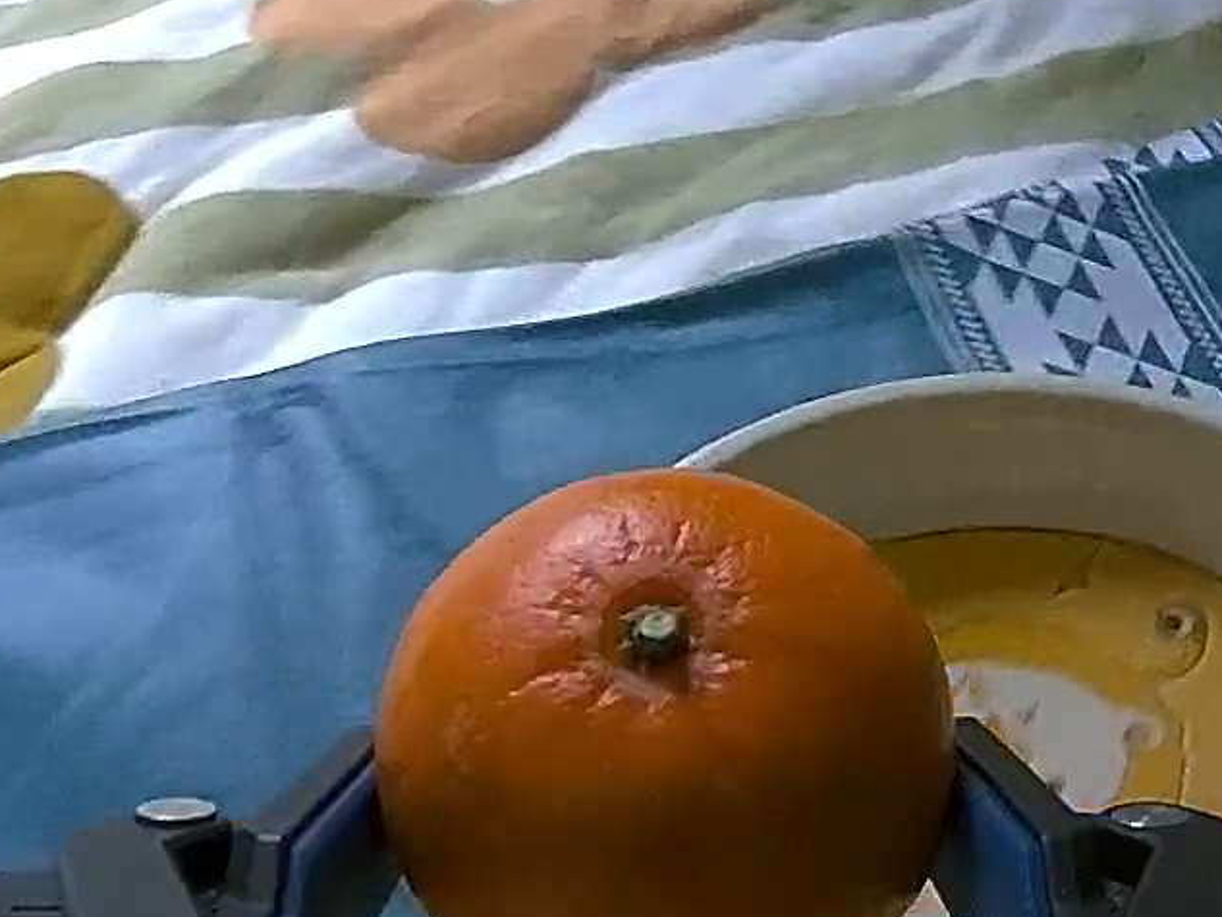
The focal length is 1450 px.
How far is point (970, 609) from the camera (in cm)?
28.0
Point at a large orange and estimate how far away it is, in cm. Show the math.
Position in the image: (665, 715)
Edge pixels: (377, 748), (948, 748)
Apparent size = 948 − 377 = 571 px
Real size ≈ 5.0 cm
Depth = focal length × real size ÷ apparent size = 1450 × 5.0 ÷ 571 = 12.7 cm
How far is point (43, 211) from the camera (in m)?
0.68
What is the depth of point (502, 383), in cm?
33.7
